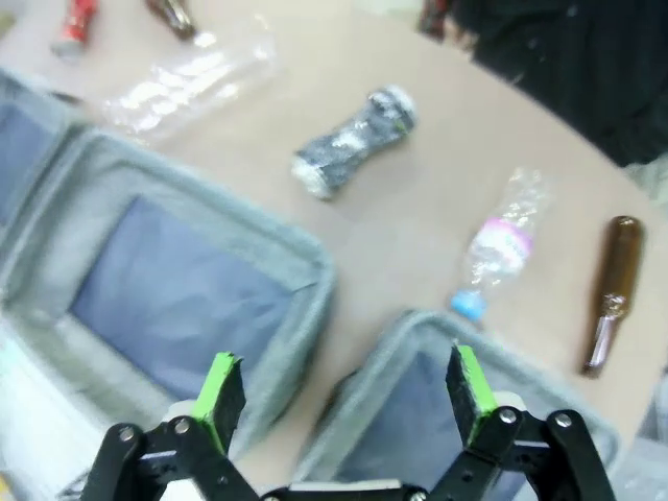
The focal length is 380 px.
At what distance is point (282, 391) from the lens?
28.4 cm

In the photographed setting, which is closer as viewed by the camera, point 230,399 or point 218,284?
point 230,399

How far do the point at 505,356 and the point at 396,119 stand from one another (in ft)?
0.80

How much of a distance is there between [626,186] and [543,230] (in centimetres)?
16.9

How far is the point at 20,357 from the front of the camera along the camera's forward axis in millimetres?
485

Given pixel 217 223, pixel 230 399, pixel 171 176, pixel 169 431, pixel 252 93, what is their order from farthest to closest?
pixel 252 93 → pixel 217 223 → pixel 171 176 → pixel 230 399 → pixel 169 431

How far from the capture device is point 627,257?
0.34 m

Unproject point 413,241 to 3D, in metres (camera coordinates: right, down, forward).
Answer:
(0.080, -0.016, 0.381)

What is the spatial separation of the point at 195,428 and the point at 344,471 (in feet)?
0.99

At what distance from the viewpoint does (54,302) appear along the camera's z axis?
13.40 inches

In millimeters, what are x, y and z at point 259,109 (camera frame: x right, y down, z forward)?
(-86, -168, 403)

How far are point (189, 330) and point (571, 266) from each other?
424mm

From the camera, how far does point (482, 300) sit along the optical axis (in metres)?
0.37

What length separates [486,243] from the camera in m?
0.34

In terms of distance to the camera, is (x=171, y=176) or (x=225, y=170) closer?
(x=171, y=176)

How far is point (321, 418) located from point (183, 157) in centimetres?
31.7

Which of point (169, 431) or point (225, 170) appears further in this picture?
point (225, 170)

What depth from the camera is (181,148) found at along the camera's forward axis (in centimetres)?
39.6

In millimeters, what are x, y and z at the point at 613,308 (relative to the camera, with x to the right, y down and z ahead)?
(306, 56, 337)

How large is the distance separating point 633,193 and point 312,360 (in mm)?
464

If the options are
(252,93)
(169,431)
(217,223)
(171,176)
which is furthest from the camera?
(252,93)

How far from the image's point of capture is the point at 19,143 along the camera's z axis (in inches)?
15.48

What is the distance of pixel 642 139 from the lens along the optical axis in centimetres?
43.0
